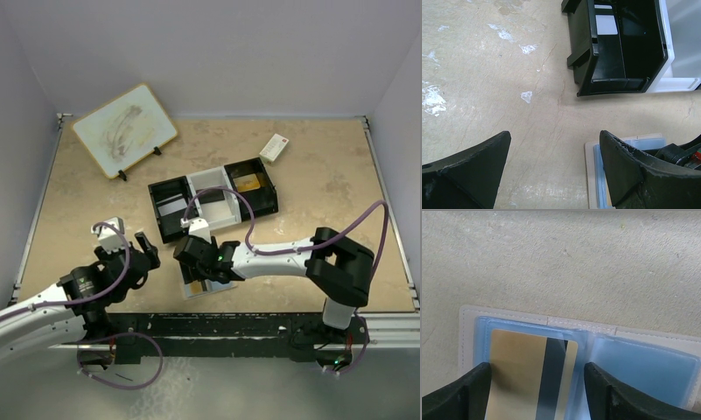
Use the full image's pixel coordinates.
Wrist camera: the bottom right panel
Measured sideways from the fingers, the position of the card holder at pixel (643, 369) is 7 centimeters right.
With respect to the fingers, the gold card at pixel (517, 387) is located on the left.
The gold card at pixel (517, 387) appears at a camera distance of 16 centimeters.
